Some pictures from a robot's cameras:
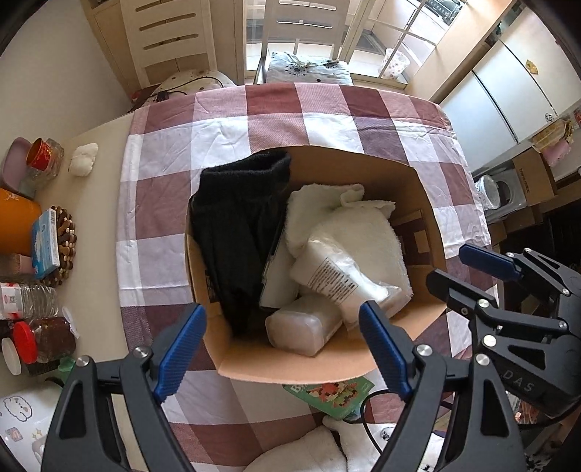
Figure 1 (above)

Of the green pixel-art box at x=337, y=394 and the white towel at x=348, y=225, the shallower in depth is the white towel.
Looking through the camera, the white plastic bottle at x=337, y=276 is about 0.201 m away.
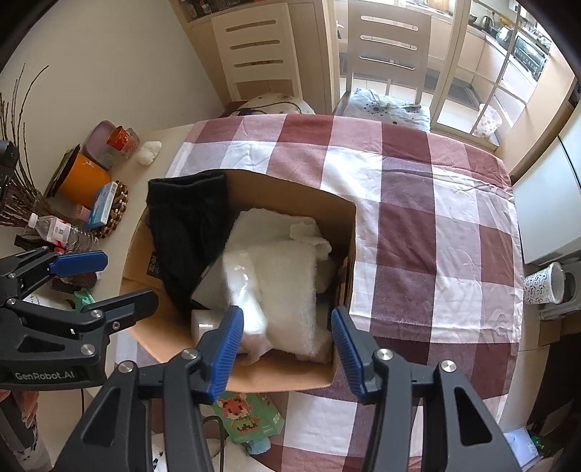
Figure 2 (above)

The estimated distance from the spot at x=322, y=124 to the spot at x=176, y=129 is 0.356 m.
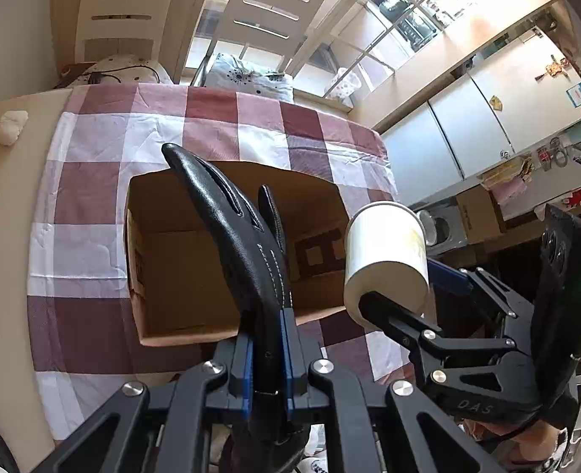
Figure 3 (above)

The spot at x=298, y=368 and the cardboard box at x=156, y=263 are 0.319 m apart.
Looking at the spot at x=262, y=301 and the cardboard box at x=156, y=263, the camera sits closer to the spot at x=262, y=301.
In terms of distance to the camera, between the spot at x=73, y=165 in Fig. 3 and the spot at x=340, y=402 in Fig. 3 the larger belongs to the spot at x=73, y=165 in Fig. 3.
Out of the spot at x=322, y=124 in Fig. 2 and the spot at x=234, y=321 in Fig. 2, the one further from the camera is the spot at x=322, y=124 in Fig. 2.
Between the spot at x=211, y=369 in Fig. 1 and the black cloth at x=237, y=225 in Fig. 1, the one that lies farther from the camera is the spot at x=211, y=369 in Fig. 1.
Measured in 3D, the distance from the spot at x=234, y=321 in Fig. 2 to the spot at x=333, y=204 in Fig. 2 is 0.138 m.
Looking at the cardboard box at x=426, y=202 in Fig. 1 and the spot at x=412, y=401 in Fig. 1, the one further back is the cardboard box at x=426, y=202 in Fig. 1.
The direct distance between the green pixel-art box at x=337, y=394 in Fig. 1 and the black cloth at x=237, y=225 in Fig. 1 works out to 0.281 m.
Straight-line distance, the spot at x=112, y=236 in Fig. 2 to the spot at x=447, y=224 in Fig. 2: 0.701 m.
